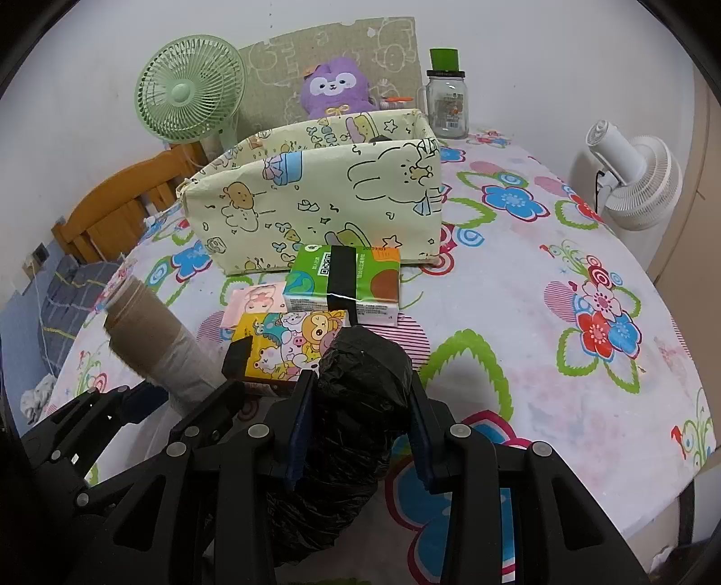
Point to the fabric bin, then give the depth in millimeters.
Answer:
(315, 198), 170 millimeters

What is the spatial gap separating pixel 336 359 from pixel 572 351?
0.508 feet

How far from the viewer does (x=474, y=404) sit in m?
0.14

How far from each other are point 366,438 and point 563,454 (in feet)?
0.37

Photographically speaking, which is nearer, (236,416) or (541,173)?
(236,416)

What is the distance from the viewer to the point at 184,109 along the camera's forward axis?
307mm

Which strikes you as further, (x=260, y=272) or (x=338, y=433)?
(x=260, y=272)

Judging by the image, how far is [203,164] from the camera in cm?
57.8

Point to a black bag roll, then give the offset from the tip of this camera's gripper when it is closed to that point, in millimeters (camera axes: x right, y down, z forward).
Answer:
(356, 405), offset (-2, -2, -34)

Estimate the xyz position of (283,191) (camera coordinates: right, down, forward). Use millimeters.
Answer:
(-50, -78, 169)

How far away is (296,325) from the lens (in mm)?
160

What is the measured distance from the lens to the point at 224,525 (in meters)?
0.04

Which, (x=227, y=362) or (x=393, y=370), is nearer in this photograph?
(x=393, y=370)

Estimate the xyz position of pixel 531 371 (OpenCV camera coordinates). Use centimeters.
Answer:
(10.5, 3.8, 14.1)

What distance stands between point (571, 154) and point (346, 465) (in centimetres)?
87.9

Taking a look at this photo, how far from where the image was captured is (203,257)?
0.28 m

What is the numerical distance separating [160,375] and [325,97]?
52.8 centimetres

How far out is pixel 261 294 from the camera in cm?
20.6

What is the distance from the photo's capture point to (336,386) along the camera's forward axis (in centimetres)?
9.8
